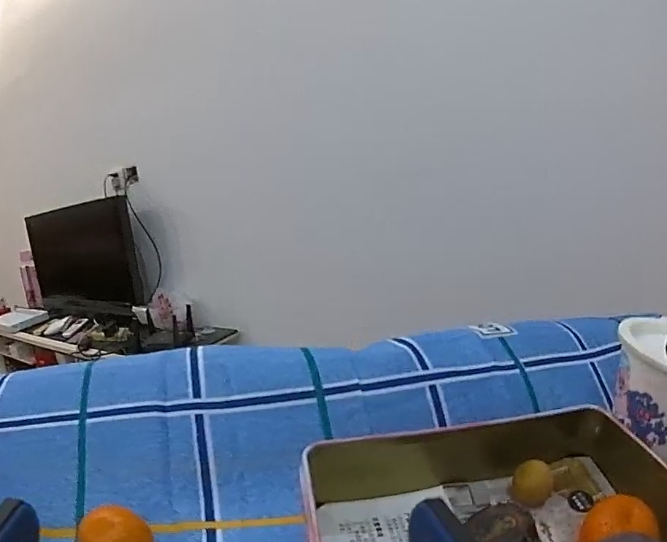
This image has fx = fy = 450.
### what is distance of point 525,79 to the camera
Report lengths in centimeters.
Around 103.1 cm

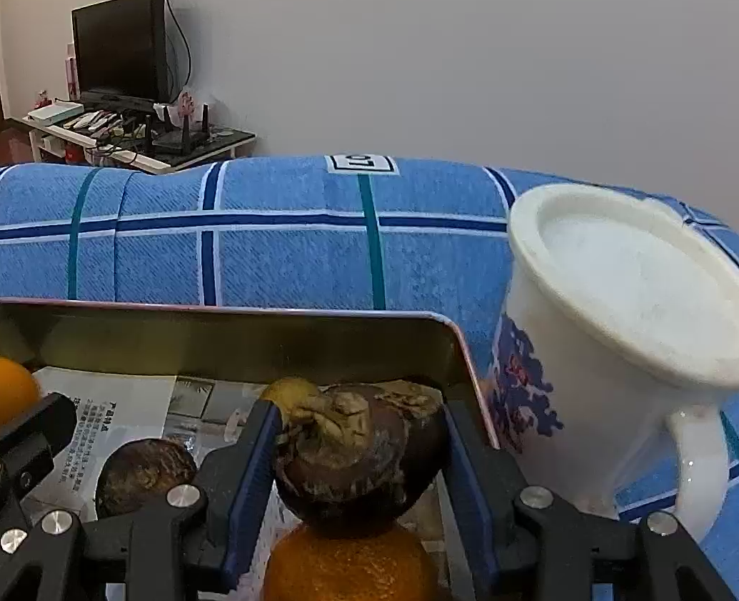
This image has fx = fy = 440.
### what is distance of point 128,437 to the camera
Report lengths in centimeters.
Around 15.2 cm

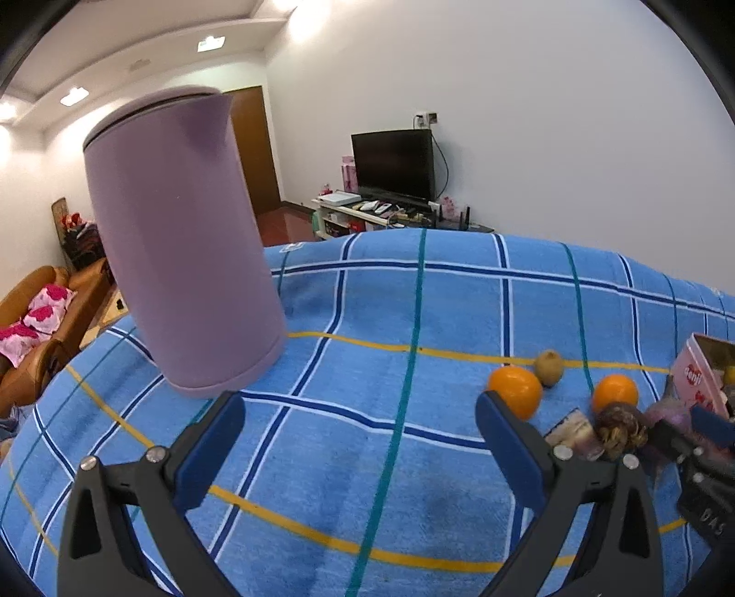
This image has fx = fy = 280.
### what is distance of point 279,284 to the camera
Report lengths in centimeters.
Around 30.8 cm

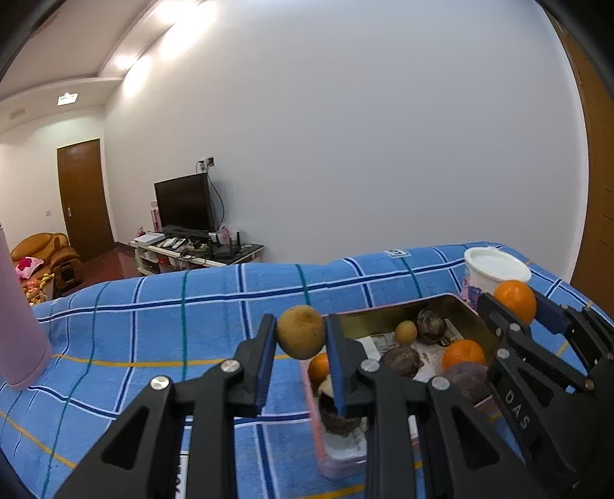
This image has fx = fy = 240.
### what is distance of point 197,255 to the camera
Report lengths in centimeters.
Around 145.3 cm

